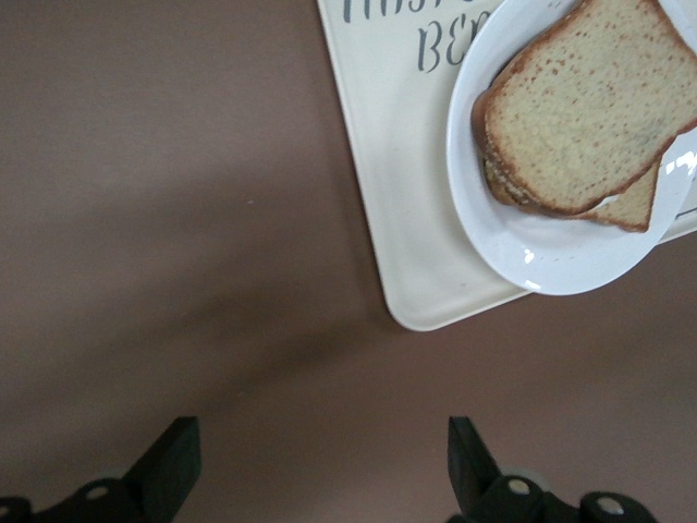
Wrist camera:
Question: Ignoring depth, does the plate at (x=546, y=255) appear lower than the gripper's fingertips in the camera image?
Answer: no

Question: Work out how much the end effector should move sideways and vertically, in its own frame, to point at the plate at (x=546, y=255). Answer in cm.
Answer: right: 16.4 and up: 5.6

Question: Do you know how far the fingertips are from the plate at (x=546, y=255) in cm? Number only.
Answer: 24.7

